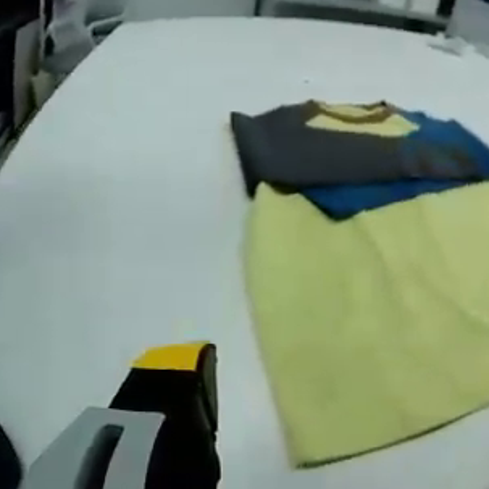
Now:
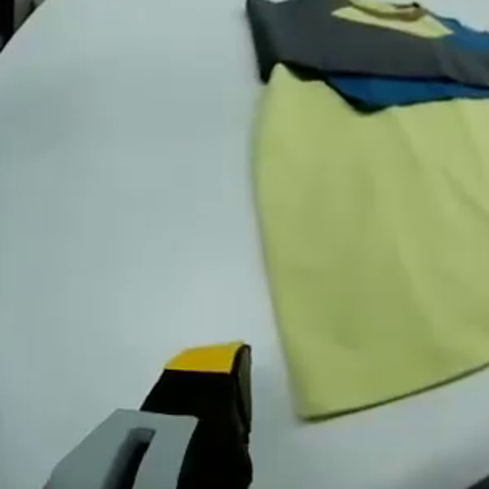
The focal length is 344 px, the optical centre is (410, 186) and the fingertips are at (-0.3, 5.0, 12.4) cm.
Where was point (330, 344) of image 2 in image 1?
[318, 408]
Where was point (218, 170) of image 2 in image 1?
[217, 279]
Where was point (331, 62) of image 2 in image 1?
[306, 176]
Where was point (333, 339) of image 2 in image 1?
[320, 405]
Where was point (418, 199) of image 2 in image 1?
[386, 293]
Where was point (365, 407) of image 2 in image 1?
[351, 455]
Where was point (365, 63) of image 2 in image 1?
[336, 174]
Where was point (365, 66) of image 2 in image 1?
[336, 177]
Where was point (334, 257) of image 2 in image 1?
[317, 346]
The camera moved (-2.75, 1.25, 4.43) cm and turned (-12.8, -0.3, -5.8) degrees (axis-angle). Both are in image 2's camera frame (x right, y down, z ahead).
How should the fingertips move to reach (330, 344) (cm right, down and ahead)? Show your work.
Match in image 1: (318, 408)
Lens distortion: too large to triangulate
Estimated depth ~ 14.5 cm
Right of the camera ~ -3.7 cm
Down from the camera ~ 7.3 cm
Offset = (right, down, depth) - fingertips = (-3.7, 7.3, 14.5) - (-0.3, 5.0, 12.4) = (-3.4, 2.3, 2.1) cm
Between the fingers? no
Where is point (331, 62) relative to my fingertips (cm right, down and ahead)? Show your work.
Match in image 1: (306, 176)
Lens distortion: too large to triangulate
Estimated depth ~ 27.3 cm
Right of the camera ~ -6.7 cm
Down from the camera ~ -10.6 cm
Offset = (right, down, depth) - fingertips = (-6.7, -10.6, 27.3) - (-0.3, 5.0, 12.4) = (-6.4, -15.6, 14.9) cm
Between the fingers? no
